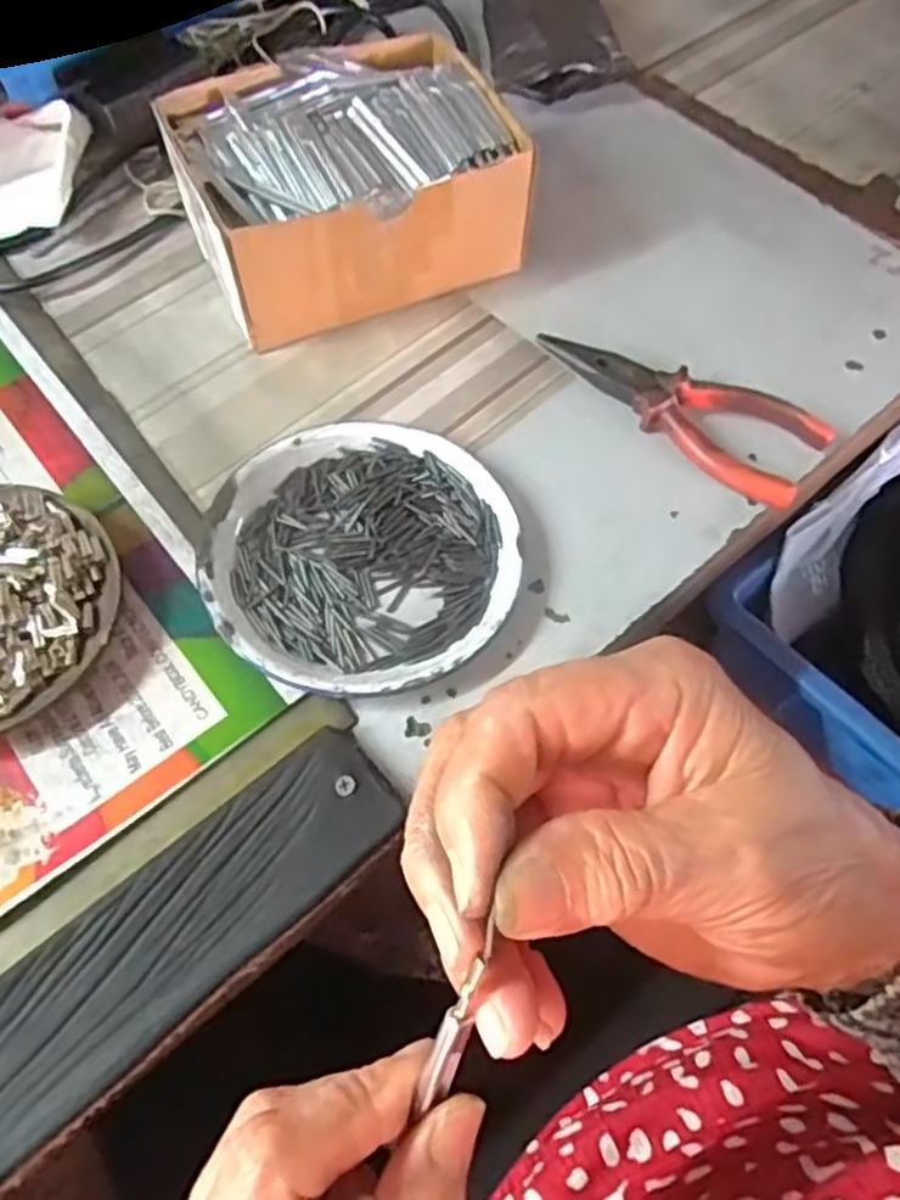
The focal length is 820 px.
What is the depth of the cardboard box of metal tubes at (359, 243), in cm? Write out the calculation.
Opposite edges: (197, 243), (530, 137)
True size parallel to the image plane ≈ 18.4 cm
Apparent size = √((530 − 197)² + (243 − 137)²) = 349 px
Depth = focal length × true size ÷ apparent size = 820 × 18.4 ÷ 349 = 43.2 cm
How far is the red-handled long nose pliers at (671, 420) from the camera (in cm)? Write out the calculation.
Opposite edges: (540, 334), (797, 496)
True size parallel to the image plane ≈ 15.0 cm
Apparent size = √((797 − 540)² + (496 − 334)²) = 304 px
Depth = focal length × true size ÷ apparent size = 820 × 15.0 ÷ 304 = 40.5 cm
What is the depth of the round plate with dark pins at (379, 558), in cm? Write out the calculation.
Opposite edges: (196, 558), (522, 558)
True size parallel to the image plane ≈ 14.2 cm
Apparent size = 522 − 196 = 326 px
Depth = focal length × true size ÷ apparent size = 820 × 14.2 ÷ 326 = 35.7 cm
